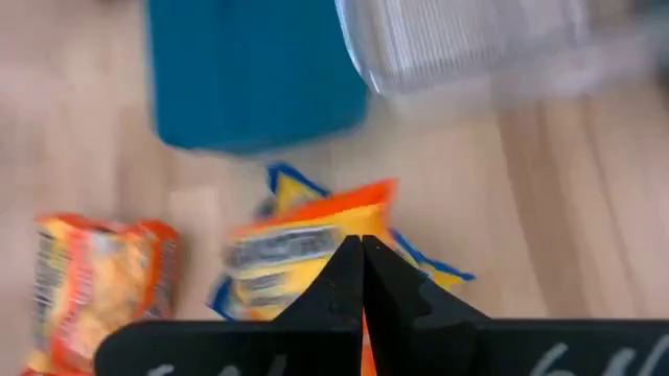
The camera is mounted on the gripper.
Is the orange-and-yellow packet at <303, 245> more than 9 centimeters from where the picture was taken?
yep
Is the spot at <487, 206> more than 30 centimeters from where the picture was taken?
nope
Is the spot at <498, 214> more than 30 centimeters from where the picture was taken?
nope
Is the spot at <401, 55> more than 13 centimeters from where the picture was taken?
yep
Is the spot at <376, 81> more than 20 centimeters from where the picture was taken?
yep
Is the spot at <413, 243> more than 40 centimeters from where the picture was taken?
nope
